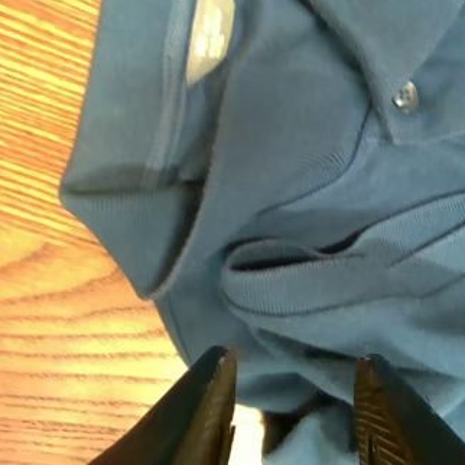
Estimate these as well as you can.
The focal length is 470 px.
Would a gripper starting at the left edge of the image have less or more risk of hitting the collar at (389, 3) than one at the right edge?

less

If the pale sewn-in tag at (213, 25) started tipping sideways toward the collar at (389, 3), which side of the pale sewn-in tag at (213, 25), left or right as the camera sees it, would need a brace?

right

